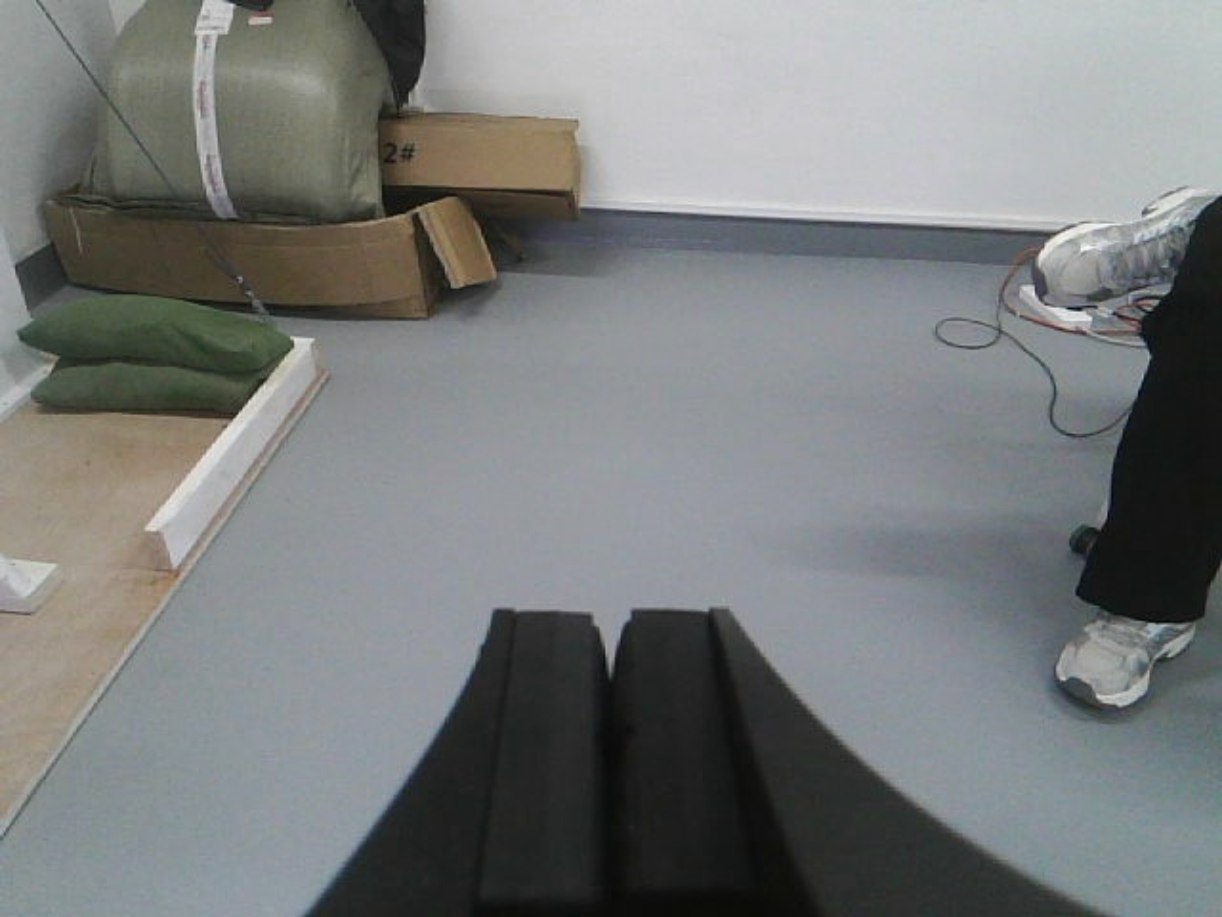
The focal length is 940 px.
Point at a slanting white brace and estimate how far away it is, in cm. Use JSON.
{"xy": [41, 577], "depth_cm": 144.0}
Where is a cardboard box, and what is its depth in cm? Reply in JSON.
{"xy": [516, 167], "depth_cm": 238.9}
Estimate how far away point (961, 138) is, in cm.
251.7
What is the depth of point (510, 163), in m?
2.391
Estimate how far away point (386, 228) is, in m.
2.194
